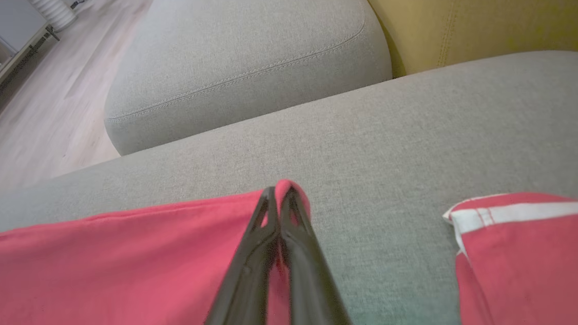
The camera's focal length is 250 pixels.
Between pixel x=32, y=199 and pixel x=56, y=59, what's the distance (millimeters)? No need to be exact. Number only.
2390
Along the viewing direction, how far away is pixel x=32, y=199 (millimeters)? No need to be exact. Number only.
323
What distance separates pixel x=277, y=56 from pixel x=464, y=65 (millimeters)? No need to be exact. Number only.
246
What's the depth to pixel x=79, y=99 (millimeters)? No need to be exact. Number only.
1347
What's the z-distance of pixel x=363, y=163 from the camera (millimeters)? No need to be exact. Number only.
208
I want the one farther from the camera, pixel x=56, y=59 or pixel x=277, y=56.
pixel x=56, y=59
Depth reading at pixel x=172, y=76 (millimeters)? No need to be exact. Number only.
438
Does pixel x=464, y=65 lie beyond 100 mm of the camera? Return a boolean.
True
